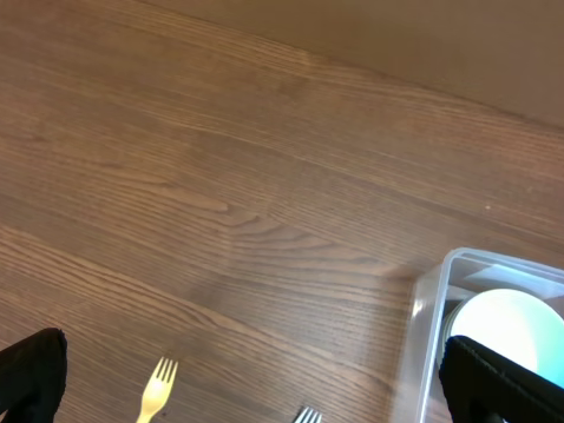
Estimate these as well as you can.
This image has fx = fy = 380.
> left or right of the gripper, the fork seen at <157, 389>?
left
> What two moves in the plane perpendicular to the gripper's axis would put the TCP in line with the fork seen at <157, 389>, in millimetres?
105 to the left; 268 down
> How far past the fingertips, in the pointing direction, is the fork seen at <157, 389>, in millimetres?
205
